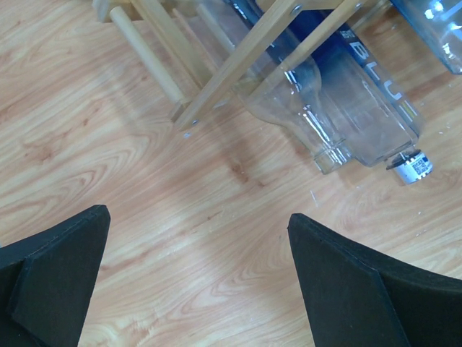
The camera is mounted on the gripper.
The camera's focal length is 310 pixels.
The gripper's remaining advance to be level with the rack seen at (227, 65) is 95 millimeters.
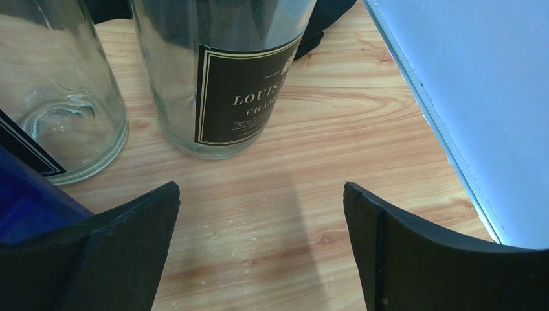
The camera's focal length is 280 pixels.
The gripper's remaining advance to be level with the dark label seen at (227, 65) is 21 millimeters.
